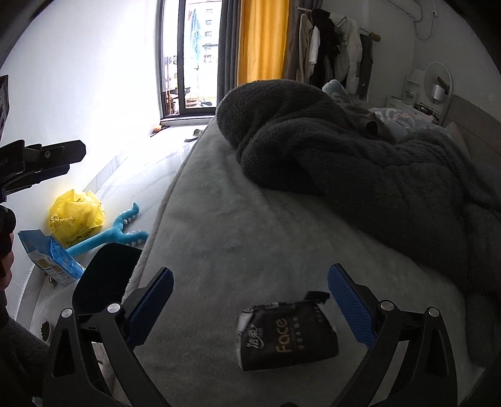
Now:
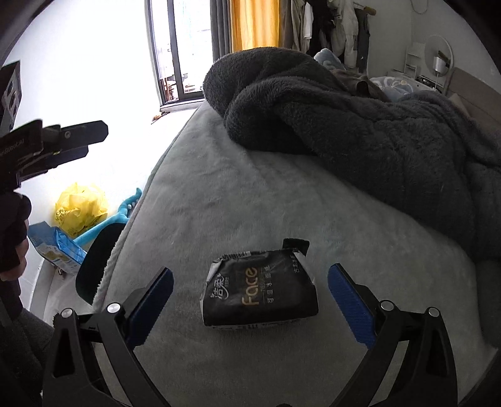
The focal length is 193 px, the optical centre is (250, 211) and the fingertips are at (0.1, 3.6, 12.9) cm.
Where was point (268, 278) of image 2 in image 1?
[297, 328]
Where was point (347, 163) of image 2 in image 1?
[358, 210]
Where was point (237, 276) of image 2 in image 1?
[269, 326]
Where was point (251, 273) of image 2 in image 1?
[281, 324]
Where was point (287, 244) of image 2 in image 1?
[310, 296]
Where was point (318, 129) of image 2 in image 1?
[334, 177]
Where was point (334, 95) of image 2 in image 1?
[350, 141]
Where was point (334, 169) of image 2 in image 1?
[343, 213]
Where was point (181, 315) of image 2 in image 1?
[212, 360]
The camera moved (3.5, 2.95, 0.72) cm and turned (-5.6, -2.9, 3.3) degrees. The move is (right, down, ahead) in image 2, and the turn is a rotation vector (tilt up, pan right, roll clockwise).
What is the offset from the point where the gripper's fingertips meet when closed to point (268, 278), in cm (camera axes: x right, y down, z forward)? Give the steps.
In image 1: (297, 328)
Lens distortion: too large to triangulate
Estimated depth ≈ 11.6 cm
Right of the camera ≈ 1.1 cm
Down from the camera ≈ 4.3 cm
Offset = (right, down, depth) - fingertips = (1.1, 4.3, 11.6) - (0.1, 3.6, 12.9) = (1.0, 0.7, -1.3) cm
Would the fingertips close on that exact spot? yes
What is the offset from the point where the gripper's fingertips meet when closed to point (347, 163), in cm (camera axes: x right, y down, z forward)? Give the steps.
In image 1: (358, 210)
Lens distortion: too large to triangulate
Estimated depth ≈ 22.0 cm
Right of the camera ≈ 12.5 cm
Down from the camera ≈ -6.1 cm
Offset = (right, down, depth) - fingertips = (12.5, -6.1, 22.0) - (0.1, 3.6, 12.9) = (12.4, -9.7, 9.1) cm
Would the fingertips close on that exact spot? no
